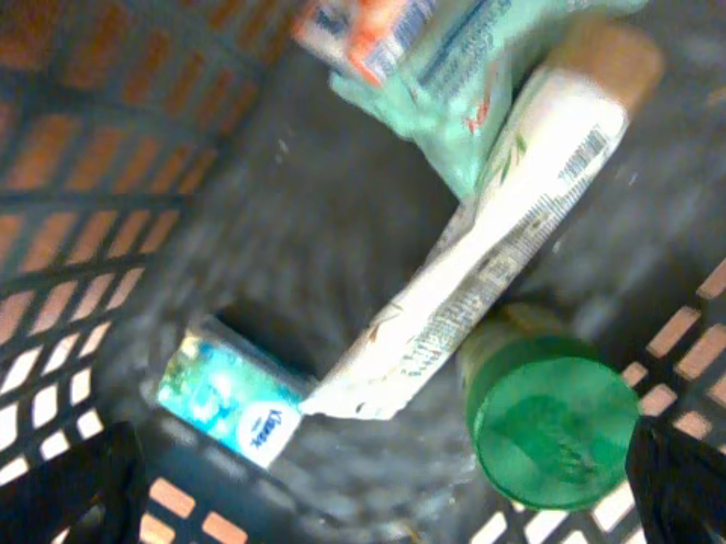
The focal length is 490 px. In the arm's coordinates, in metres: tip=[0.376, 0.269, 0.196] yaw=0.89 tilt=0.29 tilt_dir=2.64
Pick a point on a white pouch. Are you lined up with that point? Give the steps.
White pouch: at (486, 265)
Spot straight below the gripper: (402, 303)
Error right in the image ≈ 0.037 m
Error up in the image ≈ 0.016 m
Image right, in the arm's axes = (cos(yaw), sin(yaw)) = (cos(0.89), sin(0.89)) = (0.629, 0.777)
Image up, in the arm's axes = (-sin(yaw), cos(yaw)) = (-0.777, 0.629)
Move = error right · image right + error up · image up = 0.037 · (0.629, 0.777) + 0.016 · (-0.777, 0.629) = (0.011, 0.039) m
Target = tip + move = (0.376, 0.269) + (0.011, 0.039) = (0.387, 0.308) m
Distance to move = √(0.011² + 0.039²) = 0.041 m
Lined up (within 0.02 m)? 0.041 ≥ 0.02, so no
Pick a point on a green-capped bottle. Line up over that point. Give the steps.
Green-capped bottle: at (548, 426)
Spot straight below the gripper: (402, 303)
Error right in the image ≈ 0.058 m
Error up in the image ≈ -0.042 m
Image right, in the arm's axes = (cos(yaw), sin(yaw)) = (cos(0.89), sin(0.89)) = (0.629, 0.777)
Image up, in the arm's axes = (-sin(yaw), cos(yaw)) = (-0.777, 0.629)
Move = error right · image right + error up · image up = 0.058 · (0.629, 0.777) + (-0.042) · (-0.777, 0.629) = (0.069, 0.019) m
Target = tip + move = (0.376, 0.269) + (0.069, 0.019) = (0.445, 0.288) m
Distance to move = √(0.069² + 0.019²) = 0.072 m
Lined up to begin with (within 0.02 m)? 0.072 ≥ 0.02, so no
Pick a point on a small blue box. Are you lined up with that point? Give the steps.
Small blue box: at (230, 401)
Spot straight below the gripper: (402, 303)
Error right in the image ≈ -0.089 m
Error up in the image ≈ -0.059 m
Image right, in the arm's axes = (cos(yaw), sin(yaw)) = (cos(0.89), sin(0.89)) = (0.629, 0.777)
Image up, in the arm's axes = (-sin(yaw), cos(yaw)) = (-0.777, 0.629)
Move = error right · image right + error up · image up = -0.089 · (0.629, 0.777) + (-0.059) · (-0.777, 0.629) = (-0.010, -0.106) m
Target = tip + move = (0.376, 0.269) + (-0.010, -0.106) = (0.366, 0.163) m
Distance to move = √((-0.010)² + (-0.106)²) = 0.106 m
Lined up (within 0.02 m)? 0.106 ≥ 0.02, so no
